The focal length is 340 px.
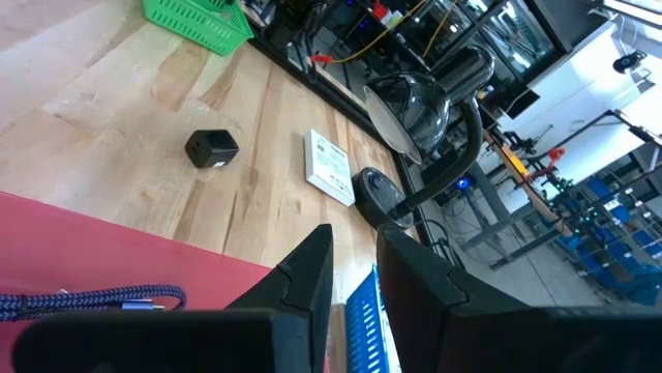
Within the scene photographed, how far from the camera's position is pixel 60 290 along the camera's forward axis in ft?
0.65

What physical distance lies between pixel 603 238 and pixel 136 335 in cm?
476.4

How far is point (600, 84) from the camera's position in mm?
3855

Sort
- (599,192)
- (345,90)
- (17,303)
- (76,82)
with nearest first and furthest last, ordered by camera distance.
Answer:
(17,303)
(76,82)
(345,90)
(599,192)

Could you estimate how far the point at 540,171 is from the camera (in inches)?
127.34

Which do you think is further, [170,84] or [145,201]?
[170,84]

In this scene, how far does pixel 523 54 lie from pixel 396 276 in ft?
17.20

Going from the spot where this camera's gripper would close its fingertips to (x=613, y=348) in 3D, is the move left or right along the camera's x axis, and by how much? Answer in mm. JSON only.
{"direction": "right", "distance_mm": 20}

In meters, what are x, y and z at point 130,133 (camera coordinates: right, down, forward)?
(-0.185, -0.046, 0.312)

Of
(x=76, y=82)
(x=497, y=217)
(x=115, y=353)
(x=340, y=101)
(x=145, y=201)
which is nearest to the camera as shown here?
(x=115, y=353)

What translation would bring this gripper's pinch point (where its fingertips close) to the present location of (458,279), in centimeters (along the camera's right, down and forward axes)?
(1.6, 0.1, -3.9)

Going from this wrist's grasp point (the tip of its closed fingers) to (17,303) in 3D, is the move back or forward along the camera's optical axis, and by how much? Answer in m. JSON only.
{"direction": "forward", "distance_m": 0.070}

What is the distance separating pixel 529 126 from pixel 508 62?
38.62 inches

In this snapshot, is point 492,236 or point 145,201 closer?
point 145,201

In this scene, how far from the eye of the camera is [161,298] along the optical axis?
0.23 metres

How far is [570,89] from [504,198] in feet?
5.67

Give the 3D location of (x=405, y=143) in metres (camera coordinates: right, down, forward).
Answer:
(0.092, -0.048, 0.409)

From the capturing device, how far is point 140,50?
0.40m

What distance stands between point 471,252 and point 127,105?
127.87 inches

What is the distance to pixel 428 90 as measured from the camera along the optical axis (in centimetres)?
40.8

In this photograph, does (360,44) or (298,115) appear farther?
(360,44)

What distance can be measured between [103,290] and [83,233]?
0.04 meters

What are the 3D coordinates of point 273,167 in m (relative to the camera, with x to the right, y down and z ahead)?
(-0.073, -0.020, 0.440)

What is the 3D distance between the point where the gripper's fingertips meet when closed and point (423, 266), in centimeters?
3.5

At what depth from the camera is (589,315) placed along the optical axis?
36mm

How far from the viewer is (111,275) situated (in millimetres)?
221

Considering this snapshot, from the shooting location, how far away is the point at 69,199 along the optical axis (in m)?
0.24
